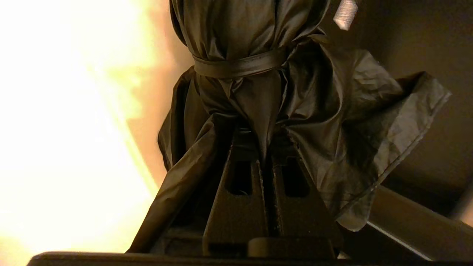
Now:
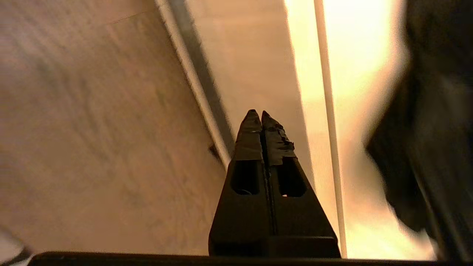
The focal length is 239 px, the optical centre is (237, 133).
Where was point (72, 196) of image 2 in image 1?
out of view
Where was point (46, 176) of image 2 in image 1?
out of view
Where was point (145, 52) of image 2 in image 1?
out of view
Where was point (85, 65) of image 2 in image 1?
out of view
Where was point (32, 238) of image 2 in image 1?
out of view
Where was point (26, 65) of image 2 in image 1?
out of view
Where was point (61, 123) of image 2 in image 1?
out of view
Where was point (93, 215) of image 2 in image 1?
out of view
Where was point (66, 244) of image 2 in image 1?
out of view
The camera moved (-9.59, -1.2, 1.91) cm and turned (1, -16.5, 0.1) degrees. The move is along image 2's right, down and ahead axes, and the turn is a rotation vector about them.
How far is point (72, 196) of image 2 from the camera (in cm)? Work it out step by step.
Match in image 1: out of view, so can't triangulate
Depth ≈ 50.3 cm
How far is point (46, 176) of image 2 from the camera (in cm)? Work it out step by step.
Match in image 1: out of view, so can't triangulate
Depth ≈ 46.8 cm
